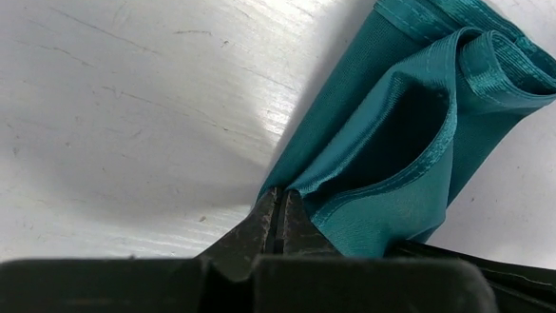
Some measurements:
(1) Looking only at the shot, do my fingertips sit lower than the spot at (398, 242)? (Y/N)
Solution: N
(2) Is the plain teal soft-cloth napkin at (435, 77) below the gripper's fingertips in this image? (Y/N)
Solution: N
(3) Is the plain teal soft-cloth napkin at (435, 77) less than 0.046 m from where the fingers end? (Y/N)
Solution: N
